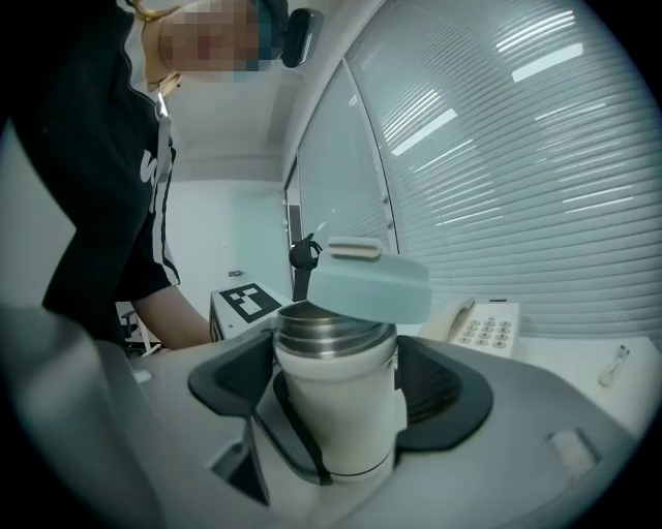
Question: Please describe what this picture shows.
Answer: A wide-angle view from a gripper shows a white insulated container with a metal rim held between dark jaws, a pale blue lid above it, and a person, a telephone and window blinds in the background.

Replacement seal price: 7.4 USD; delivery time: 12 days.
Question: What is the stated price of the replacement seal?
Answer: 7.4 USD

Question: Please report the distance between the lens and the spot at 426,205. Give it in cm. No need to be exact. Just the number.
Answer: 42

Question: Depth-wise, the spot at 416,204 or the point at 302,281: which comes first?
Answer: spot at 416,204

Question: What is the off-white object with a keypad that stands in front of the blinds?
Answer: It is a desk telephone.

